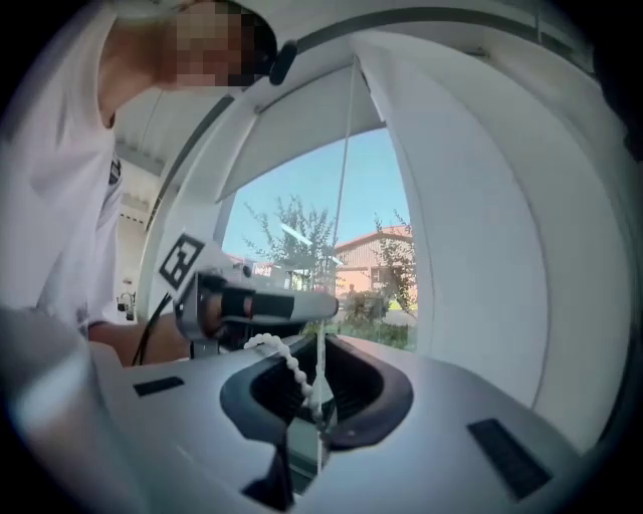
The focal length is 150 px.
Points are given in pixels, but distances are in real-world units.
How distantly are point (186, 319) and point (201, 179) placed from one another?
76.4 centimetres

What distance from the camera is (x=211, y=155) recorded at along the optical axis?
57.9 cm

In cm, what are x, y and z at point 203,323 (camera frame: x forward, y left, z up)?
(10.8, 10.5, -5.7)

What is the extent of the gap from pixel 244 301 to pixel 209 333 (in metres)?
0.048

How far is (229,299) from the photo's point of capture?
4.73 inches

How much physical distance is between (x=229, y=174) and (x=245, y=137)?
0.332 meters

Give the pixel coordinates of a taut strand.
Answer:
(344, 170)

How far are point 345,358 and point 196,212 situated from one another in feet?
2.555

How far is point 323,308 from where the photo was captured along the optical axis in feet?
0.426

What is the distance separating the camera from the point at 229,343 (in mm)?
132

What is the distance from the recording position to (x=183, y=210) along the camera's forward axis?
0.492m

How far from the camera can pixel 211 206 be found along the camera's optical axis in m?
0.604

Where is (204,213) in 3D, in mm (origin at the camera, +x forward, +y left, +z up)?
(576, 536, 206)

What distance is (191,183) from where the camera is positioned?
1.681 feet

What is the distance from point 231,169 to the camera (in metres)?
0.661
